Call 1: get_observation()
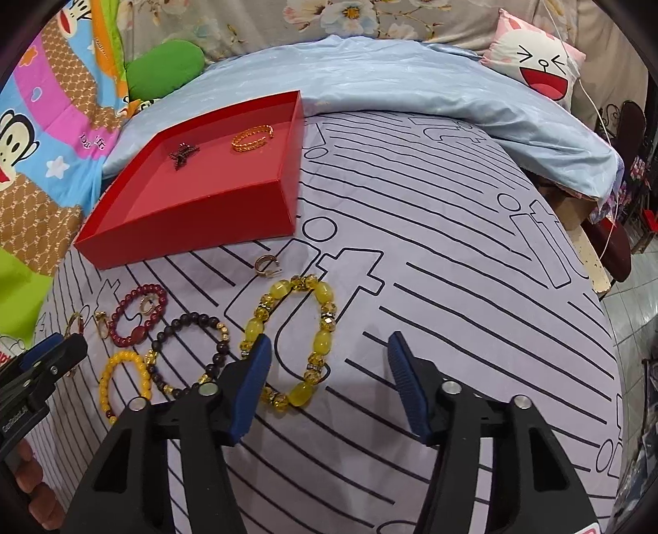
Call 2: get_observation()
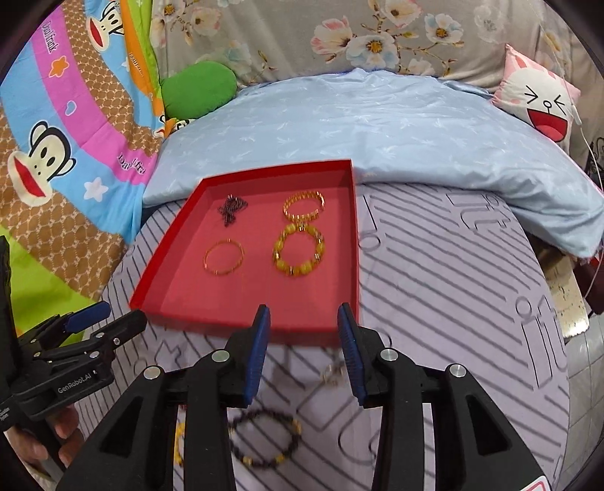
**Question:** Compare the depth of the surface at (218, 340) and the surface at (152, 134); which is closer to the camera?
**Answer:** The surface at (218, 340)

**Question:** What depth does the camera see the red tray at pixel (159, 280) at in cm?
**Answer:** Roughly 25.3 centimeters

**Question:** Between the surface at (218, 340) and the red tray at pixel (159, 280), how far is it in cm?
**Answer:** Roughly 11.7 centimeters

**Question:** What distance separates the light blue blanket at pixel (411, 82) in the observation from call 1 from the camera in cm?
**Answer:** Roughly 32.2 centimeters

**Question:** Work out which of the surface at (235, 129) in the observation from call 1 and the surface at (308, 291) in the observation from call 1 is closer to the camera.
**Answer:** The surface at (308, 291) in the observation from call 1

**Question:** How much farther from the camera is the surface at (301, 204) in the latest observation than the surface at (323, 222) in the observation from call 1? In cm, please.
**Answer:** 13.4 centimeters

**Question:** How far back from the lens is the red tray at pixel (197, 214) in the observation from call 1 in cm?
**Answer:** Roughly 15.7 centimeters

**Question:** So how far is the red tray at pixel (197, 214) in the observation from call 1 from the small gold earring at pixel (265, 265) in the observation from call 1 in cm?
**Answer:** Roughly 6.2 centimeters

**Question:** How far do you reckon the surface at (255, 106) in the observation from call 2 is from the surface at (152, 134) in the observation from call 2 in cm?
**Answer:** Roughly 34.6 centimeters

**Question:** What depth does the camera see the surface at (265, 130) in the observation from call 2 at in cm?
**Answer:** Roughly 46.3 centimeters

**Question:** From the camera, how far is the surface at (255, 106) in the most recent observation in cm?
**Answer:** Roughly 64.9 centimeters

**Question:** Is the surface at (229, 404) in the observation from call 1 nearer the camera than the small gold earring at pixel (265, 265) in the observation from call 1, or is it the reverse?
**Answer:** The surface at (229, 404) in the observation from call 1

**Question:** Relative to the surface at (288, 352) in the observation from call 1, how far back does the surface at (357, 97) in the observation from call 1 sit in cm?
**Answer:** Roughly 14.7 centimeters

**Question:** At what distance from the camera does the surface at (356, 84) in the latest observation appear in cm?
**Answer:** Roughly 65.6 centimeters

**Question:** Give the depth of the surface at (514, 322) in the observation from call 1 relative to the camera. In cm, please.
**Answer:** Roughly 12.9 centimeters

